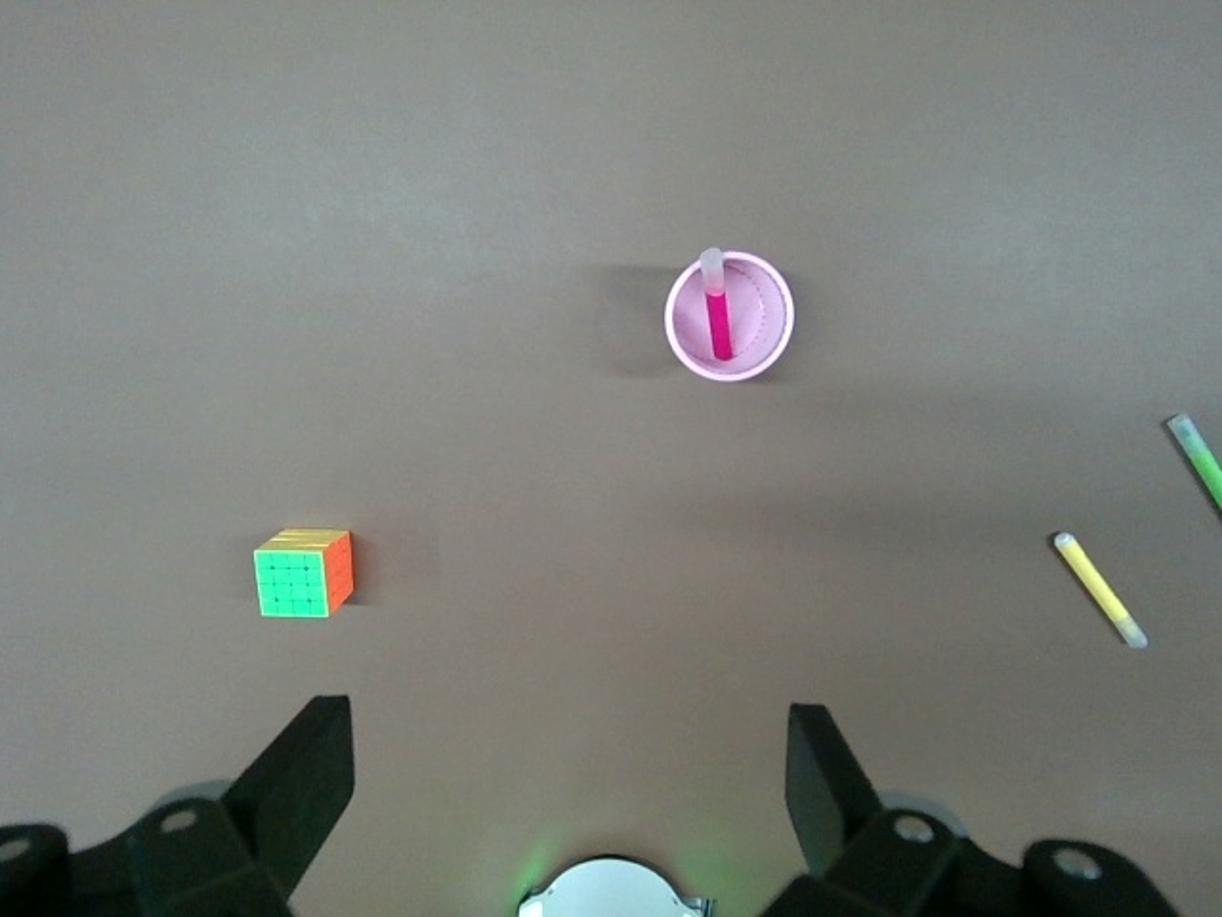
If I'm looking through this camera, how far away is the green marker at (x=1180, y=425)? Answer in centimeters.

61.3 cm

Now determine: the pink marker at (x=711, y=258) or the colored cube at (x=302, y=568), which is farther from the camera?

the colored cube

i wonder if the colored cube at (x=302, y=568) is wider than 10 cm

no

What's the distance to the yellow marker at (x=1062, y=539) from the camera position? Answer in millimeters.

639 mm

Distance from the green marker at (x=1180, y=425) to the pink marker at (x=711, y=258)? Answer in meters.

0.437 m

